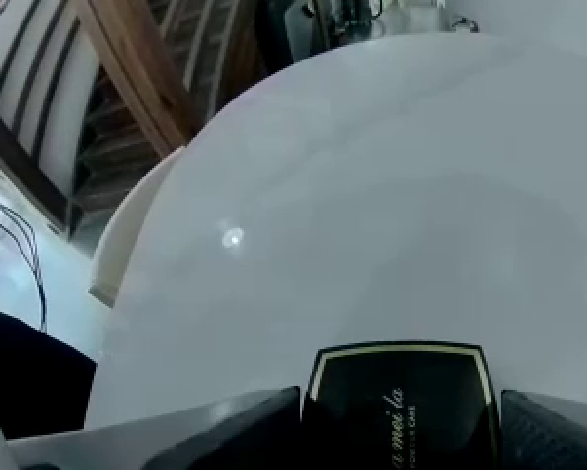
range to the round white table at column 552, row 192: 12.8 cm
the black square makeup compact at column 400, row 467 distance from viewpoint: 7.7 cm
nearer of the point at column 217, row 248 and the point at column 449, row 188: the point at column 449, row 188
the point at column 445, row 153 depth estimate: 17.9 cm
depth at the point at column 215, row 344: 15.1 cm
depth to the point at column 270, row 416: 9.0 cm
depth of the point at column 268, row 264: 17.1 cm
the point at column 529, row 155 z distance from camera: 15.3 cm
